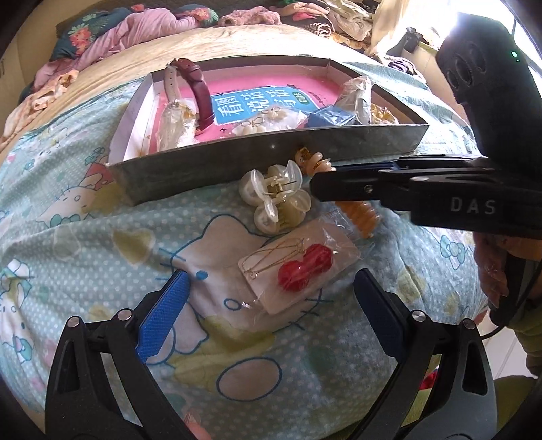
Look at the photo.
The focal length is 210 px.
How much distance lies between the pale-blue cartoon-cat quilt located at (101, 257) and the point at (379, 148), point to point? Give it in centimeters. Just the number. 24.3
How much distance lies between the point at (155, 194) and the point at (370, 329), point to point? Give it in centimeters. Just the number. 16.4
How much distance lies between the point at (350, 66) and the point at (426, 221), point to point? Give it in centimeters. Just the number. 50.0
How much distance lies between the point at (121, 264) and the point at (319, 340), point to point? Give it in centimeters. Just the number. 12.7
